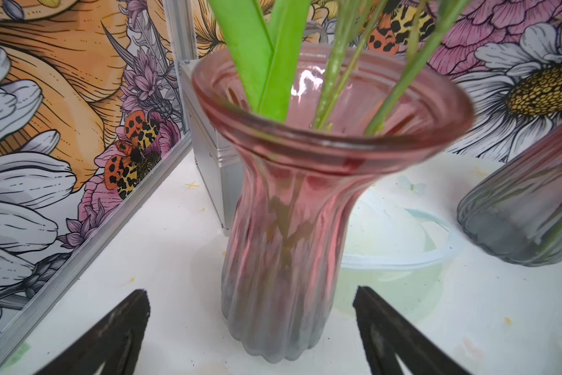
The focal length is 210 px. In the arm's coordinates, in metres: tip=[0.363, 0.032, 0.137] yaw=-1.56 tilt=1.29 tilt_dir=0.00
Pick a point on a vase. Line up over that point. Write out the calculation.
Vase: pixel (295, 252)
Going straight down, the gripper lands at: (252, 351)
Error right in the picture ≈ 0.020 m
Error up in the picture ≈ 0.019 m
Picture right, in the arm's axes = (cos(yaw), sin(yaw)) = (cos(-1.56), sin(-1.56)) = (0.011, -1.000)
Picture up, in the arm's axes = (-sin(yaw), cos(yaw)) = (1.000, 0.011)
Move = error right · picture right + error up · picture up = 0.020 · (0.011, -1.000) + 0.019 · (1.000, 0.011) = (0.019, -0.020) m
Target = tip + move = (0.363, 0.032) + (0.019, -0.020) = (0.382, 0.012) m
Length of the move = √(0.019² + (-0.020)²) = 0.028 m
Lined up before the move (within 0.02 m)? 0.028 ≥ 0.02, so no
